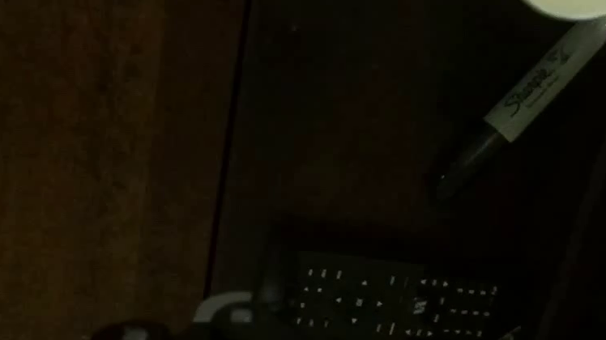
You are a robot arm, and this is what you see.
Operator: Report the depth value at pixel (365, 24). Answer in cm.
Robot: 30.6 centimetres
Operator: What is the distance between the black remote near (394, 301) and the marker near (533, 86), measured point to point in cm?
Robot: 14.4 centimetres
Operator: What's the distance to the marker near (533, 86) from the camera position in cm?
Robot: 31.4 centimetres
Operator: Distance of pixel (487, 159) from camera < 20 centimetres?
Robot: no
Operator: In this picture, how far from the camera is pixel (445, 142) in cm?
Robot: 33.4 centimetres
